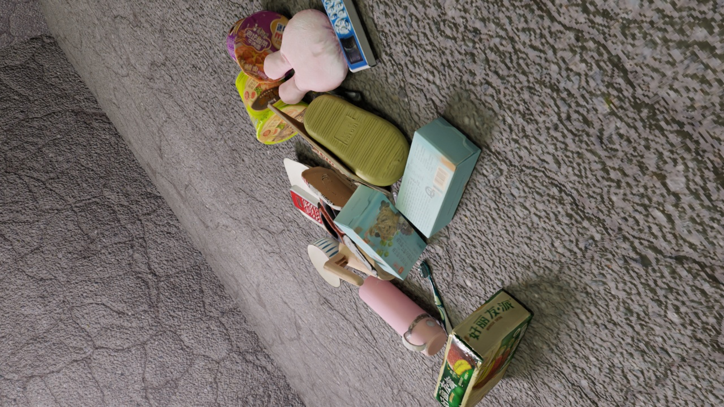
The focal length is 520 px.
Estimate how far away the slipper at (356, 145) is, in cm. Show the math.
Edges: (309, 104), (404, 171)
True size parallel to the image plane ≈ 18.0 cm
Size in the image = √((404 − 309)² + (171 − 104)²) = 116 px
Distance = focal length × true size / size in the image = 520 × 18.0 / 116 = 80.7 cm
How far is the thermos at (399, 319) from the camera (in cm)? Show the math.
Edges: (362, 284), (441, 349)
True size parallel to the image plane ≈ 19.7 cm
Size in the image = √((441 − 362)² + (349 − 284)²) = 102 px
Distance = focal length × true size / size in the image = 520 × 19.7 / 102 = 100.4 cm
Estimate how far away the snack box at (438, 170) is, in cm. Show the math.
Edges: (453, 126), (412, 224)
True size parallel to the image plane ≈ 14.8 cm
Size in the image = √((453 − 412)² + (224 − 126)²) = 106 px
Distance = focal length × true size / size in the image = 520 × 14.8 / 106 = 72.6 cm
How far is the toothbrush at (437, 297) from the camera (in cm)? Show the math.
Edges: (421, 261), (449, 334)
True size parallel to the image plane ≈ 14.1 cm
Size in the image = √((449 − 421)² + (334 − 261)²) = 78 px
Distance = focal length × true size / size in the image = 520 × 14.1 / 78 = 94.0 cm
